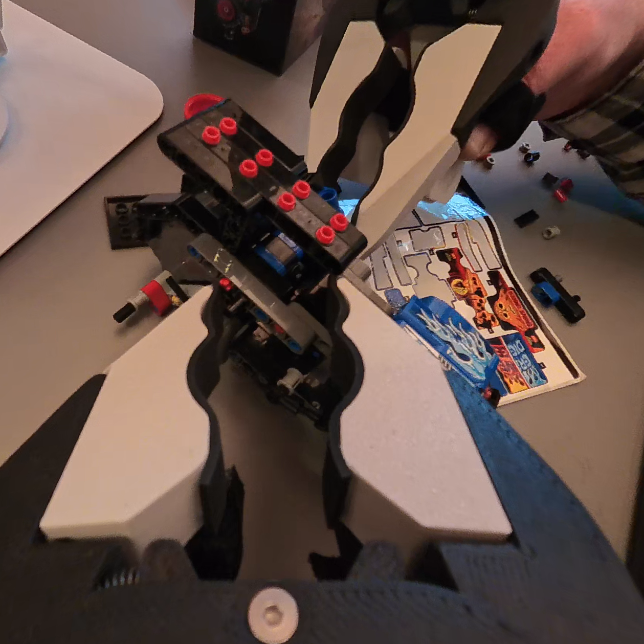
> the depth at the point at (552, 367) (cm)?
25.2 cm.
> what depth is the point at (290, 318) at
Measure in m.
0.142 m.
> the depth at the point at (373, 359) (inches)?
3.9 in.
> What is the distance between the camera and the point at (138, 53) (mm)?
267 mm.
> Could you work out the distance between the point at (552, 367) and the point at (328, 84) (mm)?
195 mm.
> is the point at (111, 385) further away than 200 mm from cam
No.
